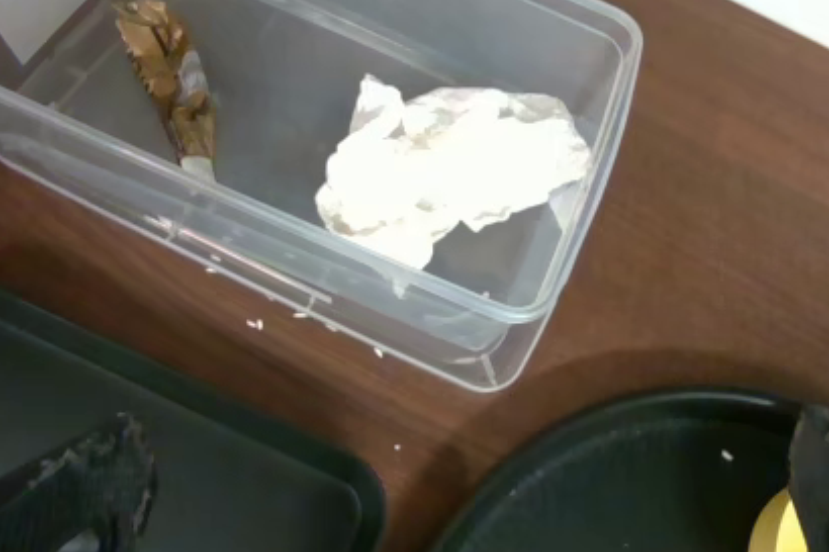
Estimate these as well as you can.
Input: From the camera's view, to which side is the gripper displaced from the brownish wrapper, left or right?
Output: Right.
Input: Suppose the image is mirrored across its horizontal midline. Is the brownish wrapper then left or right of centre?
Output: Left.
